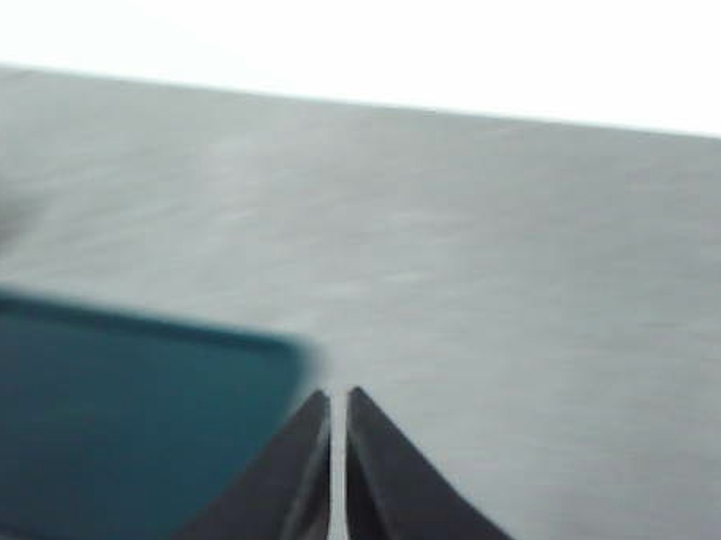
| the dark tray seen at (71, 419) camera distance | 41.9 cm |
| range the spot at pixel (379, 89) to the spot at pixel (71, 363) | 42.4 cm |
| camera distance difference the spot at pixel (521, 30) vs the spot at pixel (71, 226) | 10.1 cm |
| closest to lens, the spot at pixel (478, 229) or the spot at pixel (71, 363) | The spot at pixel (71, 363) |
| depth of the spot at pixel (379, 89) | 72.9 cm |
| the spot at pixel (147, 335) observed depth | 47.1 cm |
